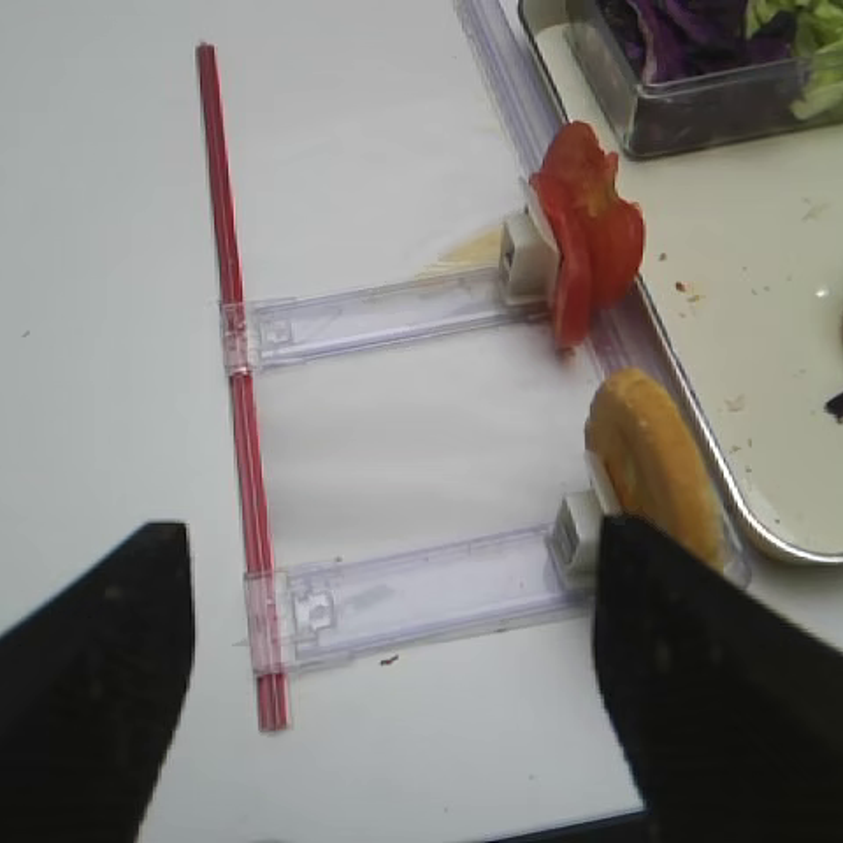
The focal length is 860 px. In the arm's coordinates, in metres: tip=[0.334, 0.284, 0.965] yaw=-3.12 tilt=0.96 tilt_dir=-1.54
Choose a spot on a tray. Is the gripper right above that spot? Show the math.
Tray: at (763, 227)
Where the gripper would land: (398, 800)
Offset right in the picture ≈ 0.182 m
Offset up in the picture ≈ 0.249 m
Picture right, in the arm's axes = (cos(yaw), sin(yaw)) = (cos(-3.12), sin(-3.12)) = (-1.000, -0.022)
Picture up, in the arm's axes = (-sin(yaw), cos(yaw)) = (0.022, -1.000)
Move = offset right × picture right + offset up × picture up = 0.182 × (-1.000, -0.022) + 0.249 × (0.022, -1.000) = (-0.177, -0.253) m
Target = tip + move = (0.334, 0.284) + (-0.177, -0.253) = (0.157, 0.031) m
Length of the move = √((-0.177)² + (-0.253)²) = 0.309 m
Lined up (within 0.02 m)? 0.309 ≥ 0.02, so no
